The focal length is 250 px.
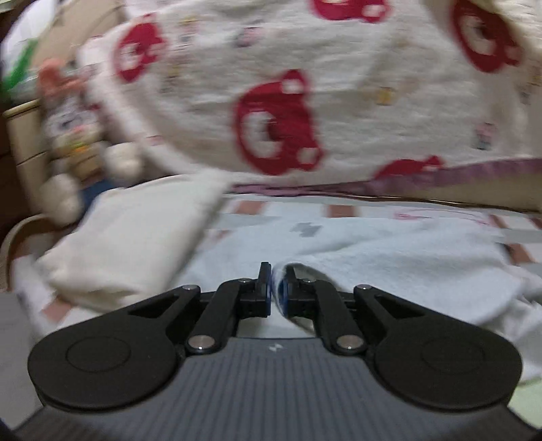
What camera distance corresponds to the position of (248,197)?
61.9 centimetres

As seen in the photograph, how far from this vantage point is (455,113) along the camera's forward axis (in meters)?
0.421

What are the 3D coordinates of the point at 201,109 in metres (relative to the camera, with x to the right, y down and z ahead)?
(-0.177, -0.269, 0.567)

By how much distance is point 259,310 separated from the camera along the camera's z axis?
0.097m

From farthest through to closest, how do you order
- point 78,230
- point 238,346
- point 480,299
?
point 78,230
point 480,299
point 238,346

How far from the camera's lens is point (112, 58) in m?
0.566

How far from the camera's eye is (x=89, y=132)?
0.528m

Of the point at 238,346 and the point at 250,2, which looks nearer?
the point at 238,346

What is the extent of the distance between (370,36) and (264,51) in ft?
0.782

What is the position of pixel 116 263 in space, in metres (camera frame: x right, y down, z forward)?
(-0.229, 0.068, 0.312)

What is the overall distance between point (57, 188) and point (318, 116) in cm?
62.2

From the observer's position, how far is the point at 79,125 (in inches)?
19.45

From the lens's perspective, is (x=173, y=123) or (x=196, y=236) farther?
(x=173, y=123)

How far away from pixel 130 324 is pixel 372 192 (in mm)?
580

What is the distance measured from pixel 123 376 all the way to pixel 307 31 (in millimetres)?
606

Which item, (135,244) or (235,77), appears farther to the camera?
(235,77)

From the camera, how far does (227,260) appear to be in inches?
16.64

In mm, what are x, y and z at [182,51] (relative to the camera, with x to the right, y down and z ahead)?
(-233, -425, 514)

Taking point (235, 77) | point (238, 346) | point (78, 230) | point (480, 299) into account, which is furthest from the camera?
point (235, 77)

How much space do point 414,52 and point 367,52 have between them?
10.9cm

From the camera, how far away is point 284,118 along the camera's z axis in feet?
1.740

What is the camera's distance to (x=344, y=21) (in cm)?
41.0

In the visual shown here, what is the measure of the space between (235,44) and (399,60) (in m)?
0.371
